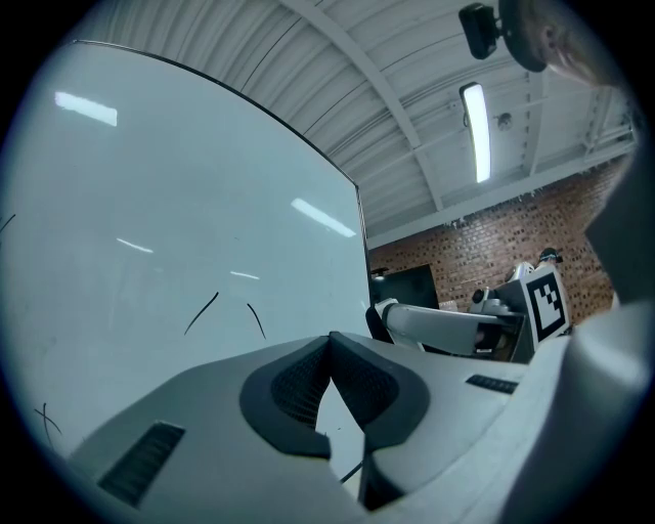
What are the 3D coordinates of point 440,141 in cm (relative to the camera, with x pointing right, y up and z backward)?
(118.4, 124.1, -115.9)

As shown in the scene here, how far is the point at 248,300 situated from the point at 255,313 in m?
0.019

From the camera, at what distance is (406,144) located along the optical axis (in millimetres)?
1271

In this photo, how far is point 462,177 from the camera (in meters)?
1.505

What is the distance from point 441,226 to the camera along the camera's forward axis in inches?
75.71

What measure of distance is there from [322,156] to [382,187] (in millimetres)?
1730

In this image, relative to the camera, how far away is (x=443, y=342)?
9.3 centimetres

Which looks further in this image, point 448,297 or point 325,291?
point 448,297

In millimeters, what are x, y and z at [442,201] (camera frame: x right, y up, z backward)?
(1703, 874, -1892)

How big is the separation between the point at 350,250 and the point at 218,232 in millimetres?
302

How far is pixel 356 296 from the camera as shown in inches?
14.32

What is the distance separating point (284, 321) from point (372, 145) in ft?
5.816

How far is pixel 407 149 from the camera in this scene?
1.325 meters

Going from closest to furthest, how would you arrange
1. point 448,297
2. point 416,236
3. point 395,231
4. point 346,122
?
1. point 346,122
2. point 448,297
3. point 416,236
4. point 395,231

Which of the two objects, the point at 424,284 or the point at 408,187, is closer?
the point at 424,284

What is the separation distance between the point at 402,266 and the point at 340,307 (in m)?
2.205

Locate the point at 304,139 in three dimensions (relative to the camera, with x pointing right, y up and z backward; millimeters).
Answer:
(-65, 344, -373)

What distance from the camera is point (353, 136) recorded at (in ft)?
4.130

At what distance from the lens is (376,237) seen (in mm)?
2664

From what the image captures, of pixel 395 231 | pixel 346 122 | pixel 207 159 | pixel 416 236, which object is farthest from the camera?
pixel 395 231

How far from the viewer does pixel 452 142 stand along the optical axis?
113.2cm

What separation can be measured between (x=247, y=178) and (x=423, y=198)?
2436 mm

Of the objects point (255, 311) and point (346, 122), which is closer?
point (255, 311)
